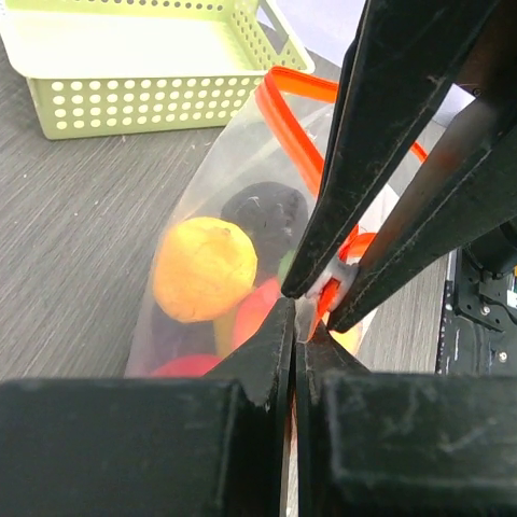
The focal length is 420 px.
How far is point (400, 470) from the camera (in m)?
0.030
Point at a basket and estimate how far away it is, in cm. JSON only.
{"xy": [77, 40], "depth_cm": 47.4}
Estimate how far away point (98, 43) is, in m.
0.485
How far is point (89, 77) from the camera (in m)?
0.354
